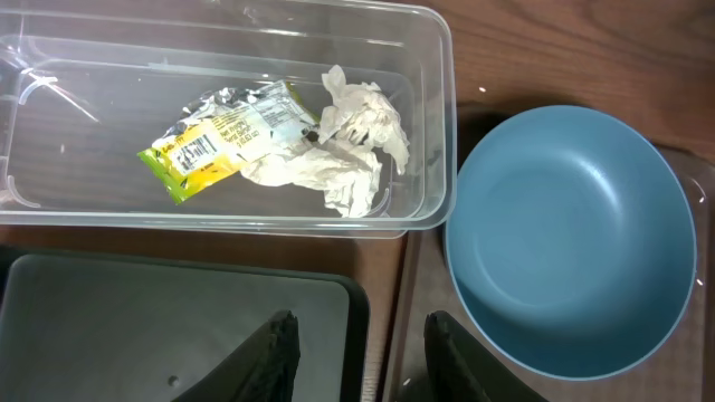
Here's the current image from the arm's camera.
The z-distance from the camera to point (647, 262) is 30 cm.
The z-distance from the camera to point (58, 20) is 29 cm.
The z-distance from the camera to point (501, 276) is 30 cm.
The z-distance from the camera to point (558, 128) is 29 cm.
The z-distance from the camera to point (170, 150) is 24 cm.
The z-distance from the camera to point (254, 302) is 28 cm.
